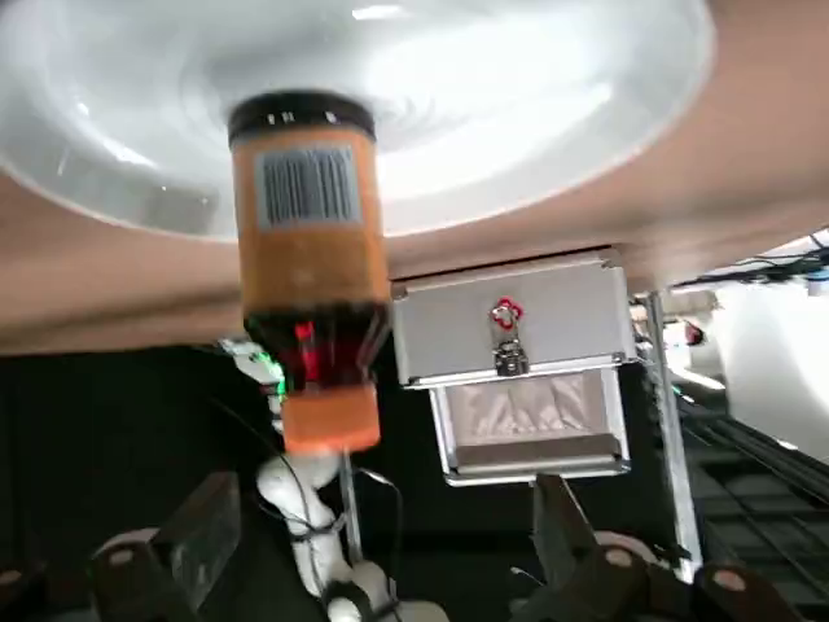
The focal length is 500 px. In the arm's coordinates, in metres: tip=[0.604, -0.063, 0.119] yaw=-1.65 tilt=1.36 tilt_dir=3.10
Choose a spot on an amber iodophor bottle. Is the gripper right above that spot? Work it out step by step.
Amber iodophor bottle: pixel (315, 277)
Going straight down, the gripper lands at: (336, 129)
Error right in the image ≈ -0.009 m
Error up in the image ≈ 0.027 m, after correcting for the viewing angle (in raw pixels, the point is below the landing spot)
Image right, in the arm's axes = (cos(yaw), sin(yaw)) = (cos(-1.65), sin(-1.65)) = (-0.079, -0.997)
Image up, in the arm's axes = (-sin(yaw), cos(yaw)) = (0.997, -0.079)
Move = error right × image right + error up × image up = -0.009 × (-0.079, -0.997) + 0.027 × (0.997, -0.079) = (0.028, 0.007) m
Target = tip + move = (0.604, -0.063) + (0.028, 0.007) = (0.632, -0.056) m
Distance to move = √(0.028² + 0.007²) = 0.029 m
Lined up (within 0.02 m)? 0.029 ≥ 0.02, so no
